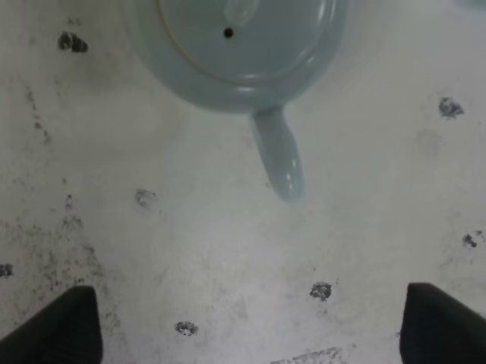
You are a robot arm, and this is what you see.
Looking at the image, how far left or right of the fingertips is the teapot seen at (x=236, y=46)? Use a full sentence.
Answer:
Laterally, the teapot seen at (x=236, y=46) lies away from the gripper tips by 0.6 cm to the left.
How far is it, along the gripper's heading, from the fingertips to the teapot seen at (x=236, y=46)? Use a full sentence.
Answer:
The approach-axis offset between the TCP and the teapot seen at (x=236, y=46) is 2.7 cm.
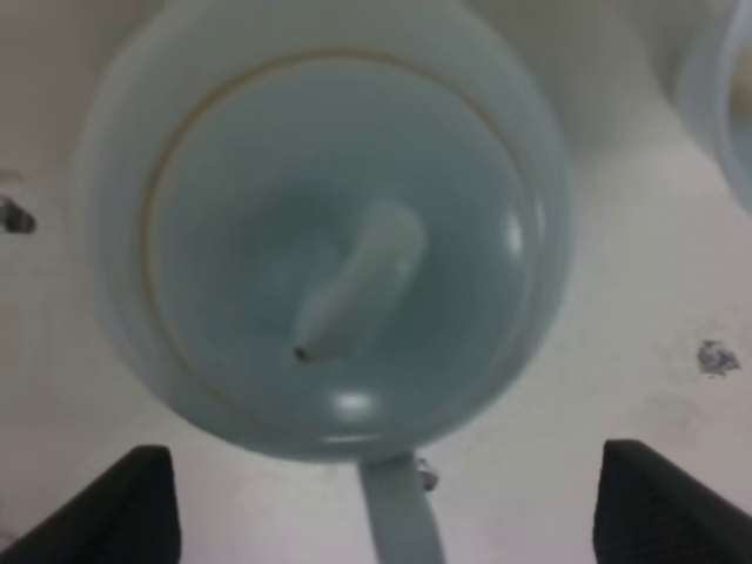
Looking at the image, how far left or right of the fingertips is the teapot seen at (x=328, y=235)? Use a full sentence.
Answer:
Laterally, the teapot seen at (x=328, y=235) lies away from the gripper tips by 1.0 cm to the left.
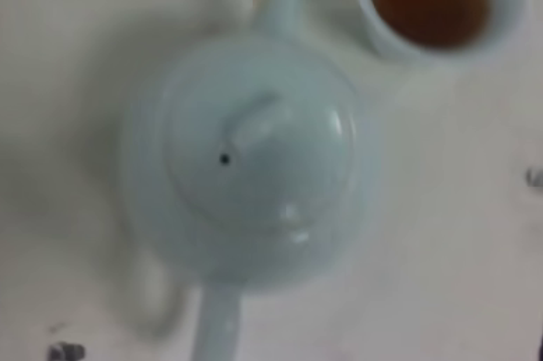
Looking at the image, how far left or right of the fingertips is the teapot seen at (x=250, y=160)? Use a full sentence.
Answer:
Laterally, the teapot seen at (x=250, y=160) lies away from the gripper tips by 0.3 cm to the left.
